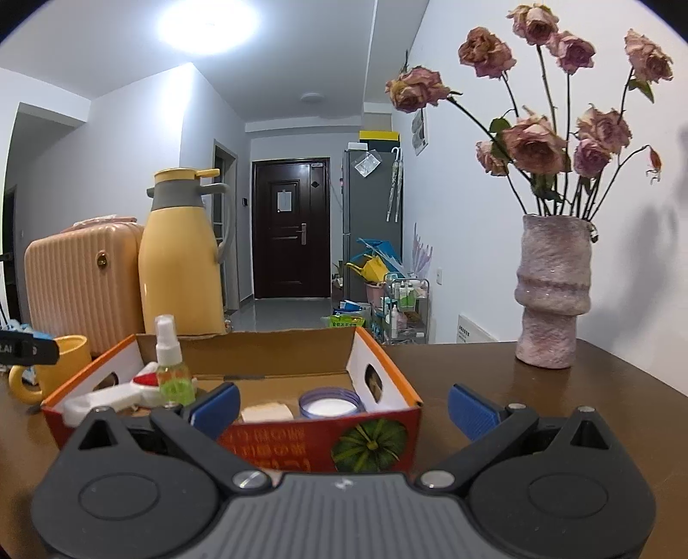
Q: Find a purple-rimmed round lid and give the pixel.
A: [329, 402]
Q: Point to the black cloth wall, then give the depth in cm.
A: I can't spot any black cloth wall.
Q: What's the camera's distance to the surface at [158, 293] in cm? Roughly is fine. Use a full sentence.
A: In this image, the depth of the surface at [158, 293] is roughly 43 cm.
